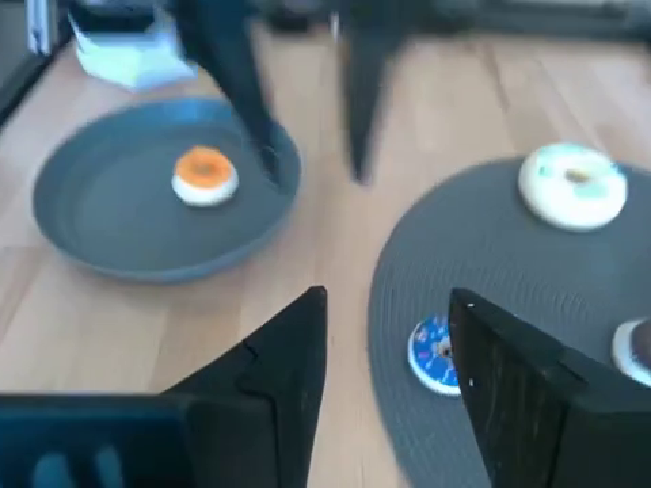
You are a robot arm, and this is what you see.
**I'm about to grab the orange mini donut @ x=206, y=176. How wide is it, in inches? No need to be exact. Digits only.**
2

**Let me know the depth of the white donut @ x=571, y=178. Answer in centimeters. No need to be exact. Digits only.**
35

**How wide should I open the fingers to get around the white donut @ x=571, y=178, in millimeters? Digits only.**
83

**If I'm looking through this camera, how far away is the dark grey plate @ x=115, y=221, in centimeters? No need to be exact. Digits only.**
33

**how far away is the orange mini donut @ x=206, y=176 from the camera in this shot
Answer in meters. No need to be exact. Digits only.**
0.34

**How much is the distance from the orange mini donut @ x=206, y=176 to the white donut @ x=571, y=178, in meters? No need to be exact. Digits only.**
0.29

